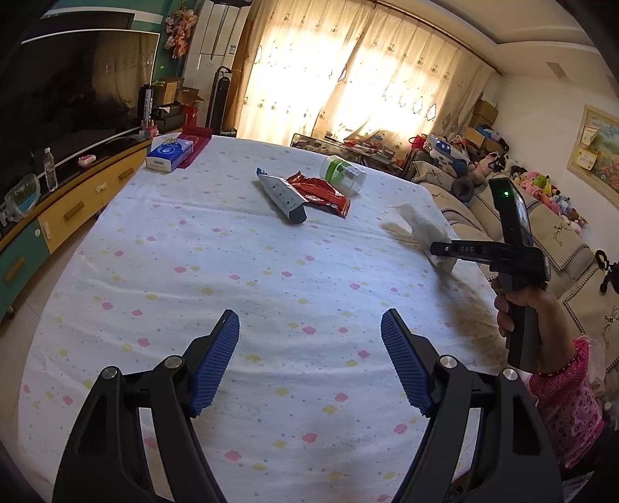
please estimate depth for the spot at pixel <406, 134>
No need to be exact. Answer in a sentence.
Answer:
The spot at pixel <406, 134> lies at roughly 2482 millimeters from the camera.
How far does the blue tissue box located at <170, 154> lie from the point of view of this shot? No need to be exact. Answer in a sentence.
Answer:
Relative to the camera, the blue tissue box located at <170, 154> sits at a depth of 304 millimeters.
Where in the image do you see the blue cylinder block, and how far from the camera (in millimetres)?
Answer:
The camera can't see the blue cylinder block from here.
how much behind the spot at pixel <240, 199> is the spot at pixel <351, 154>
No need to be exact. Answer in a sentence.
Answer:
The difference in camera distance, the spot at pixel <351, 154> minus the spot at pixel <240, 199>, is 2183 millimeters.
